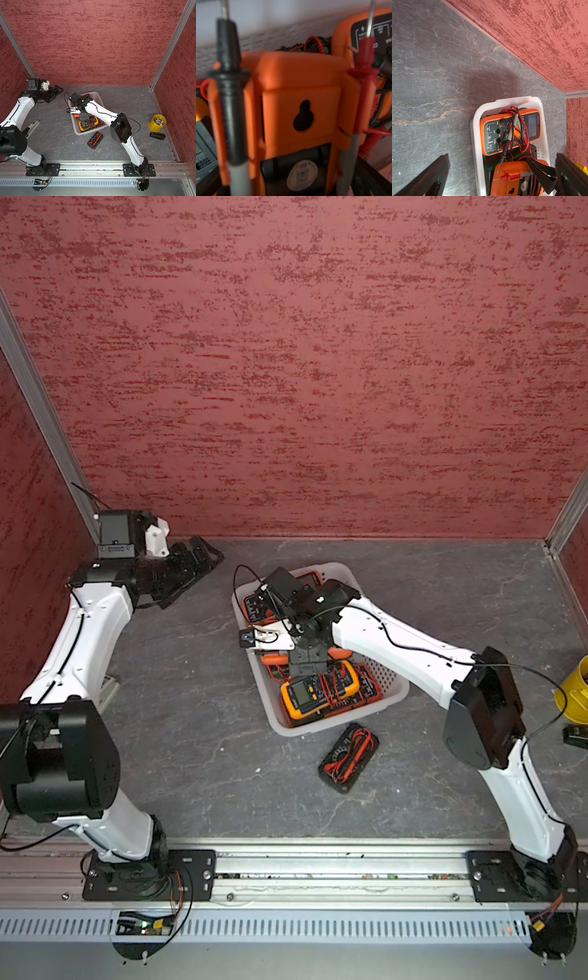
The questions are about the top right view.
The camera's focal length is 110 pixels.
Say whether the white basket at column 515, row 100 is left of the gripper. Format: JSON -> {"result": false}
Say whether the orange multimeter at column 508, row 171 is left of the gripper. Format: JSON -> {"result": false}
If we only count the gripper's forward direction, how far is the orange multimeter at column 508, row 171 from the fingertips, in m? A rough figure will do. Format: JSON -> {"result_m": 0.07}
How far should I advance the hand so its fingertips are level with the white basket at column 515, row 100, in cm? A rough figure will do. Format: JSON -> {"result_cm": 19}
